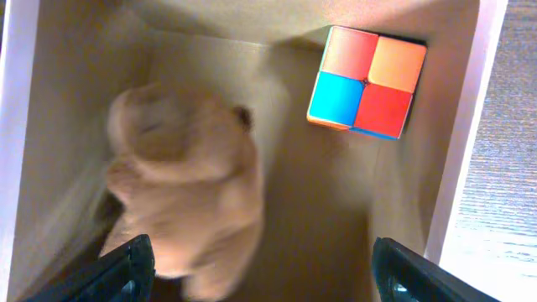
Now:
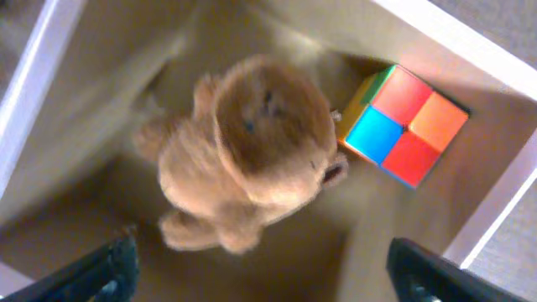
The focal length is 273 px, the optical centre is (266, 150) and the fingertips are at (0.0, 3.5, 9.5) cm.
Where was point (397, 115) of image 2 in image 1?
[351, 71]
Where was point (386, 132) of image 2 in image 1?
[346, 93]
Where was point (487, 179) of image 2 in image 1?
[454, 100]
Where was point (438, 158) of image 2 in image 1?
[411, 99]
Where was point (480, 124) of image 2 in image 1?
[437, 49]
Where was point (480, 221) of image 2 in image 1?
[458, 144]
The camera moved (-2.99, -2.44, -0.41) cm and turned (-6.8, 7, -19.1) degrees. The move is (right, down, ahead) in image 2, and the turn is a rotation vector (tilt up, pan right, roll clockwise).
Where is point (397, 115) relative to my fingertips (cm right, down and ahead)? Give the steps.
Same point in image 1: (351, 71)
Lens distortion: small
Corrected for the turn = (351, 71) rotated by (6.8, -7, 19.1) degrees = (345, 66)
Shift in x = 345 − 397 = -52 px
Pixels from centre = 345 − 266 = 79 px
Depth = (focal length × move right − pixels from centre × move ahead) ÷ shift = (273 × (-2.99) − 79 × (-0.41)) ÷ (-52) = (-816.27 − (-32.39)) ÷ (-52) = -783.88 ÷ (-52) = 15.1 cm
Right of the camera = (x − centre x) × depth ÷ focal length = (397 − 266) × 15.1 ÷ 273 = 7.2 cm
Down from the camera = (y − centre y) × depth ÷ focal length = (115 − 150) × 15.1 ÷ 273 = -1.9 cm
From the fingertips = (right, down, depth) − fingertips = (7.2, -1.9, 15.1) − (0.0, 3.5, 9.5) = (7.2, -5.4, 5.6) cm
Between the fingers? no
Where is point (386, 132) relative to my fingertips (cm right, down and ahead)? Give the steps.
Same point in image 1: (346, 93)
Lens distortion: small
Corrected for the turn = (346, 93) rotated by (6.8, -7, 19.1) degrees = (332, 85)
Shift in x = 332 − 386 = -54 px
Pixels from centre = 332 − 266 = 66 px
Depth = (focal length × move right − pixels from centre × move ahead) ÷ shift = (273 × (-2.99) − 66 × (-0.41)) ÷ (-54) = (-816.27 − (-27.06)) ÷ (-54) = -789.21 ÷ (-54) = 14.6 cm
Right of the camera = (x − centre x) × depth ÷ focal length = (386 − 266) × 14.6 ÷ 273 = 6.4 cm
Down from the camera = (y − centre y) × depth ÷ focal length = (132 − 150) × 14.6 ÷ 273 = -1.0 cm
From the fingertips = (right, down, depth) − fingertips = (6.4, -1.0, 14.6) − (0.0, 3.5, 9.5) = (6.4, -4.5, 5.1) cm
Between the fingers? no
